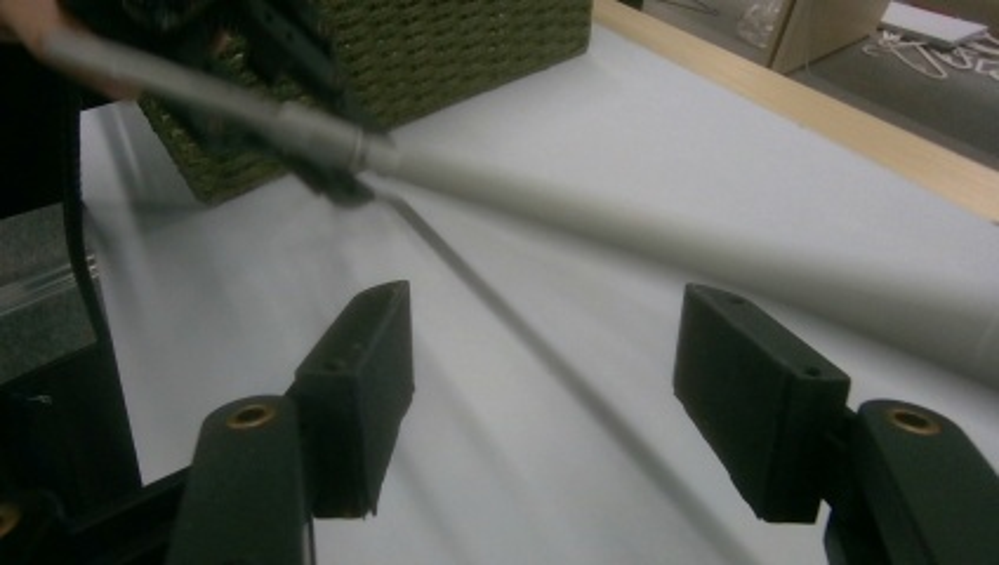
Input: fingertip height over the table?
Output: 146 mm
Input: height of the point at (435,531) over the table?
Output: 0 mm
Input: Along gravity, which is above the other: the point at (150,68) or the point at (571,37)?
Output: the point at (150,68)
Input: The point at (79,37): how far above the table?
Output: 164 mm
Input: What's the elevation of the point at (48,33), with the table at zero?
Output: 167 mm
